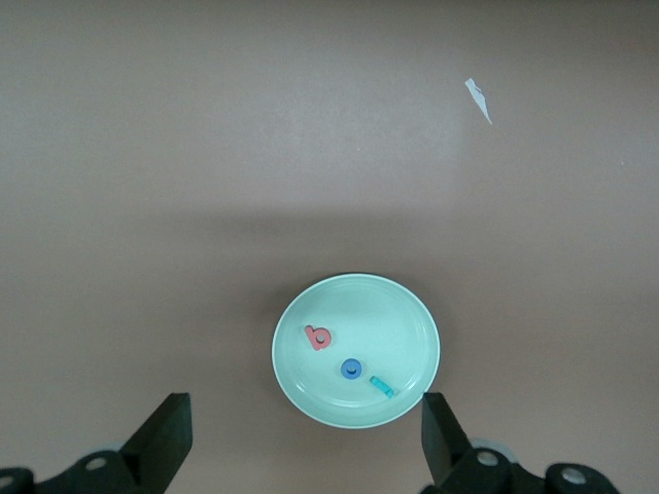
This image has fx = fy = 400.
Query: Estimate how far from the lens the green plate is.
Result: 18.8 inches.
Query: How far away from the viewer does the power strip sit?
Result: No power strip in view.
